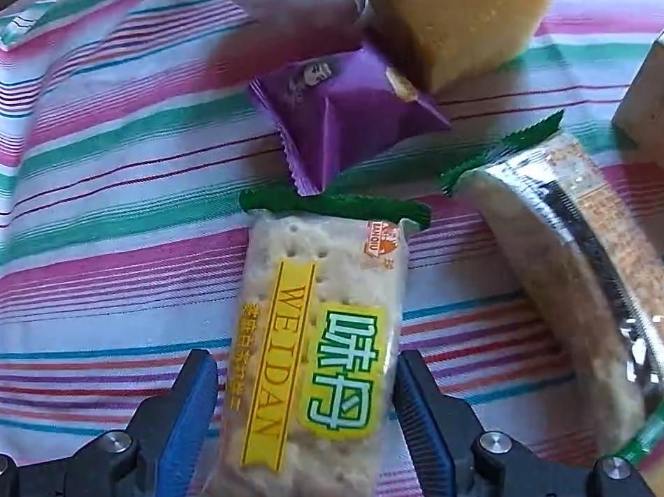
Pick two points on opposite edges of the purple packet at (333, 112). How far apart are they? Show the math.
Real size ≈ 4.5 cm
Edges: (281, 138), (405, 77)
Size in pixels = √((405 − 281)² + (138 − 77)²) = 138 px
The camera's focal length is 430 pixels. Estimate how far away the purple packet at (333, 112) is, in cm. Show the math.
Distance = focal length × real size / size in pixels = 430 × 4.5 / 138 = 14.0 cm
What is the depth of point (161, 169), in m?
0.168
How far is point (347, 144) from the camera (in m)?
0.134
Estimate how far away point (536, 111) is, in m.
0.145
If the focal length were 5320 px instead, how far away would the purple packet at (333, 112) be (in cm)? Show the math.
Distance = focal length × real size / size in pixels = 5320 × 4.5 / 138 = 173.5 cm
